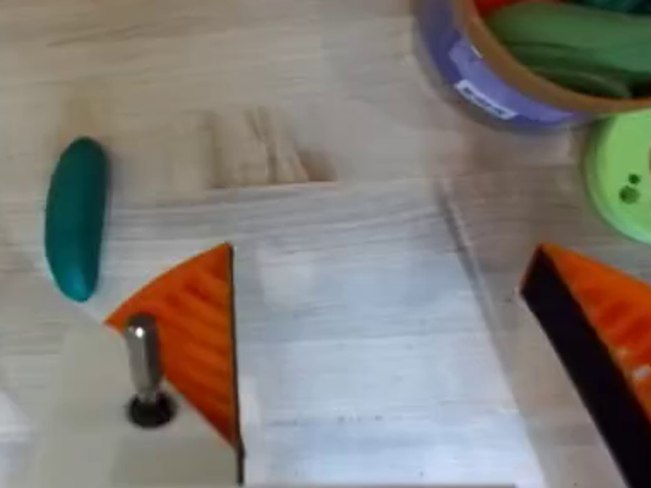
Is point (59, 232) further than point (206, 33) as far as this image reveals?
No

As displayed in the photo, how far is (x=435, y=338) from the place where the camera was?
37.4 centimetres

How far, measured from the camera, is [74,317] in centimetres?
35.4

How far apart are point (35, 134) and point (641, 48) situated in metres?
0.335

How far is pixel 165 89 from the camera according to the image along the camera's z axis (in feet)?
1.248

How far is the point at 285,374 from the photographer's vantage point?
362 millimetres

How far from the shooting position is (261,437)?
1.169 feet

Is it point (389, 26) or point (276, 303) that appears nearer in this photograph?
point (276, 303)

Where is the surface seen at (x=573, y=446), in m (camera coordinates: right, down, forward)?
(0.138, 0.115, 0.373)

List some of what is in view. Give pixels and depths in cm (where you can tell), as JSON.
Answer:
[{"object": "orange wedge", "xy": [201, 353]}, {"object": "metal screw", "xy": [143, 363]}, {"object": "dark green vegetable", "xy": [76, 214], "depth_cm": 32.7}]

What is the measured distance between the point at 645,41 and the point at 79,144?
0.979 ft

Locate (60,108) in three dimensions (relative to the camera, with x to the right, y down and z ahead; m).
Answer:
(-0.164, -0.084, 0.372)

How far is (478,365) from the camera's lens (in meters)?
0.374

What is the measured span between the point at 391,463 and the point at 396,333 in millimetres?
74

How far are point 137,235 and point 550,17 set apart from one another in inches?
9.91

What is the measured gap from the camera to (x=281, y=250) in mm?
372

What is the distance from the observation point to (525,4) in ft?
1.149

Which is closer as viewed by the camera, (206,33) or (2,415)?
(2,415)
